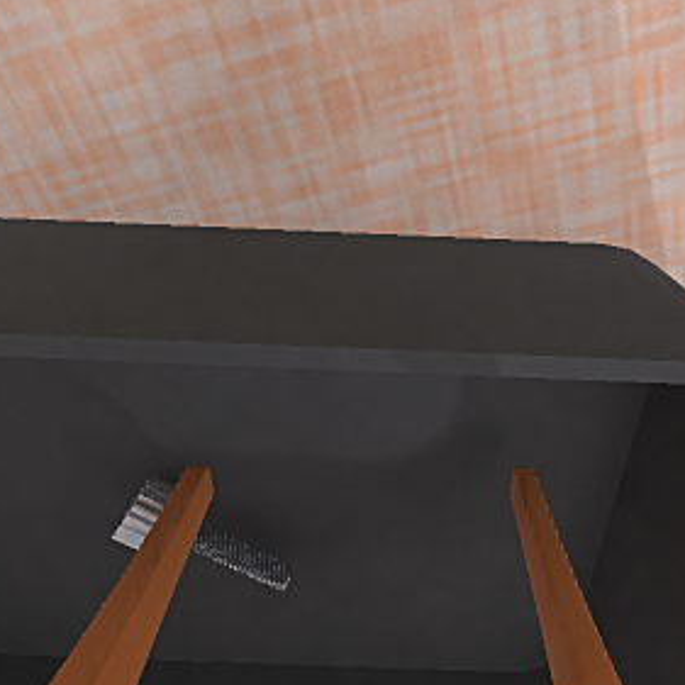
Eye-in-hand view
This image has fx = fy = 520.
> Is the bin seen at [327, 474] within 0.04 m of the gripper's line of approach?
yep
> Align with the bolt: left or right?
left
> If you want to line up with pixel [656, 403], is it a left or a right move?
right
